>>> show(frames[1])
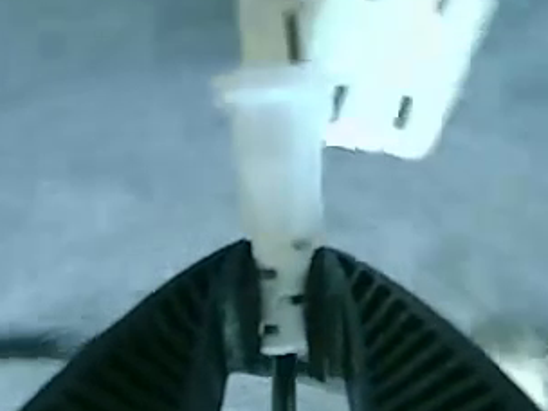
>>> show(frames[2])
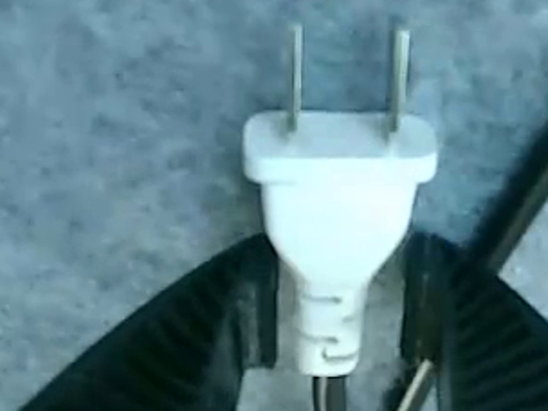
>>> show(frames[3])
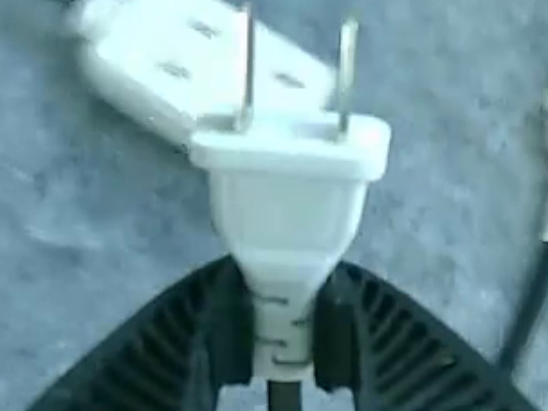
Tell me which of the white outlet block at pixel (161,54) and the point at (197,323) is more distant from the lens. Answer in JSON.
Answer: {"answer": "white outlet block at pixel (161,54)"}
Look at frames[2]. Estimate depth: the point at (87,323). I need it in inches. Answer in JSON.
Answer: {"answer_in": 5.2}
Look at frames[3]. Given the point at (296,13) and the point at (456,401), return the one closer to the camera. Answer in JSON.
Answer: {"answer": "point at (456,401)"}
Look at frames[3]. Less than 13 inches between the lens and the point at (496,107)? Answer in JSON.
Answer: {"answer": true}
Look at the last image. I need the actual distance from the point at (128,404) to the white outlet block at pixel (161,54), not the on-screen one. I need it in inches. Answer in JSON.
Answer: {"answer_in": 3.9}
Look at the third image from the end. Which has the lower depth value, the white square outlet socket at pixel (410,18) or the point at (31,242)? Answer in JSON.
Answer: {"answer": "white square outlet socket at pixel (410,18)"}
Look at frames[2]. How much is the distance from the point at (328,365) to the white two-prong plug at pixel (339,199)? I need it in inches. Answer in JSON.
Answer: {"answer_in": 1.1}
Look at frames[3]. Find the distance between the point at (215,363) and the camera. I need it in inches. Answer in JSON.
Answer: {"answer_in": 4.4}
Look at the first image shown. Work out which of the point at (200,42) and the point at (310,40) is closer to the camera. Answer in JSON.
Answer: {"answer": "point at (310,40)"}
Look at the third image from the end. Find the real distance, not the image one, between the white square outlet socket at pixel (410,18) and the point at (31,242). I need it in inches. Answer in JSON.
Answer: {"answer_in": 3.9}
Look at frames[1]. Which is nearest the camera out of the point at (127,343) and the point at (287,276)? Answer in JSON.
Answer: {"answer": "point at (127,343)"}
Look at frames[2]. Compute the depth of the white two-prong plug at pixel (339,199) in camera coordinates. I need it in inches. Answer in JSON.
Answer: {"answer_in": 4.0}
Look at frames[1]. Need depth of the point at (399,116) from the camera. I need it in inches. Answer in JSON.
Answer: {"answer_in": 5.6}
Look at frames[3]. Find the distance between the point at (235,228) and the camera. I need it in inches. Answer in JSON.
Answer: {"answer_in": 4.5}
